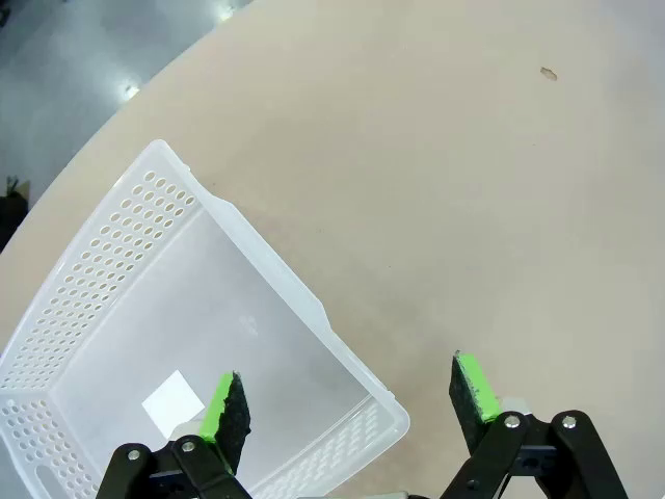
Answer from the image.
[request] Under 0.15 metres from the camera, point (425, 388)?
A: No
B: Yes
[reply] A
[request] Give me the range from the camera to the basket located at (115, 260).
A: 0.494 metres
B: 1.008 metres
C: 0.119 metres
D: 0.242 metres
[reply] D
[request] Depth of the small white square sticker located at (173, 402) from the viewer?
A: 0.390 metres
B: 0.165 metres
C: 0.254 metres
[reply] C
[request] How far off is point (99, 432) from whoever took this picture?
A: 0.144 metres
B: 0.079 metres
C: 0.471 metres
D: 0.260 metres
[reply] D
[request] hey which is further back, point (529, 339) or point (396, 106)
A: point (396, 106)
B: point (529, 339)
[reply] A
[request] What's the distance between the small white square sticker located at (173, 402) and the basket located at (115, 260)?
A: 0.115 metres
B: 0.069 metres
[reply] A
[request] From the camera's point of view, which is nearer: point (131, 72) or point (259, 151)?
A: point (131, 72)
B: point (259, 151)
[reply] B
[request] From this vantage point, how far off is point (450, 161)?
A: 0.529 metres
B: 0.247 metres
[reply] B
